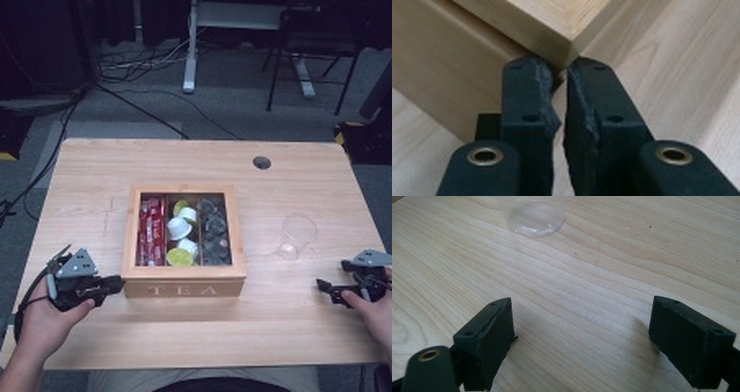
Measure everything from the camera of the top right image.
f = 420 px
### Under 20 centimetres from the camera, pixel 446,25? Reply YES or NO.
YES

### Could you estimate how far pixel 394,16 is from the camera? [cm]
13.0 centimetres, roughly.

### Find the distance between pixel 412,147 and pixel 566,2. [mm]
About 102 millimetres, straight-line.

